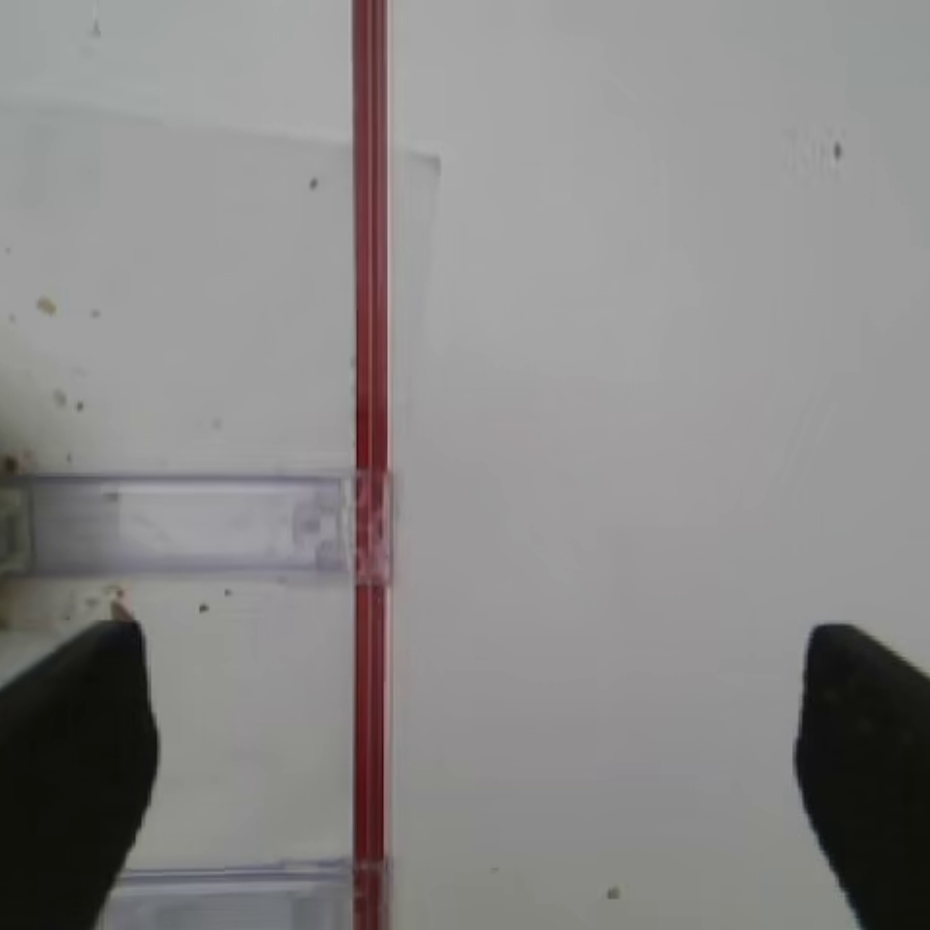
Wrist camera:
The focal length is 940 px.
### Is the red strip at <371, 388> right of the gripper or left of it?
Left

### How far must I push the gripper forward so the fingertips line up with the red strip at <371, 388>?
0.196 metres

